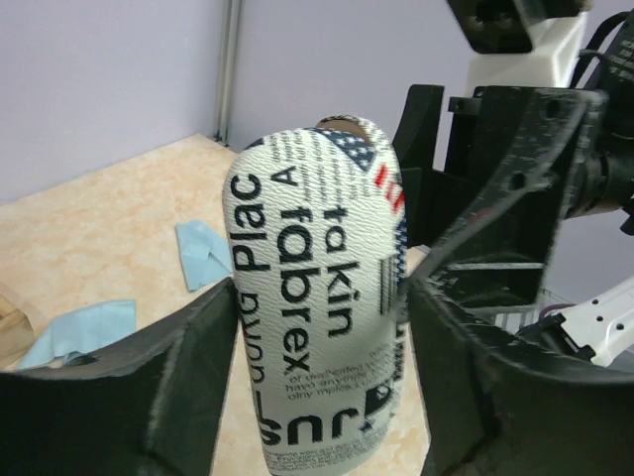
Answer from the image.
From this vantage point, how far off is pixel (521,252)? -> Roughly 18.4 cm from the viewpoint.
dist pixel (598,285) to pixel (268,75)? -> Roughly 77.3 cm.
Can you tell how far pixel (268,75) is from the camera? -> Maybe 83.1 cm.
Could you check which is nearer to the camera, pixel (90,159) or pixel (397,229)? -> Pixel (397,229) sits closer.
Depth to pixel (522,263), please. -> Maybe 17.9 cm.
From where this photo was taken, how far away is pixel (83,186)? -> 66.5 cm from the camera.
